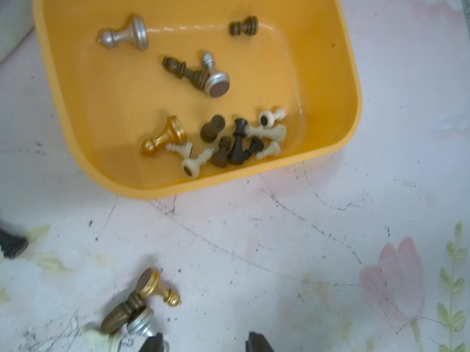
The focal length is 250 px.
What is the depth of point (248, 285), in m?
0.249
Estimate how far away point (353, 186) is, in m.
0.294
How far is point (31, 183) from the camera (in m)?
0.200
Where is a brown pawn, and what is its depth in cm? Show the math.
Position in the image: (247, 27)
Endpoints: (229, 26), (258, 26)
Size in the image = 258 - 229 = 29 px
Real size ≈ 3.0 cm
Depth = focal length · real size / size in the image = 250 · 3.0 / 29 = 25.9 cm
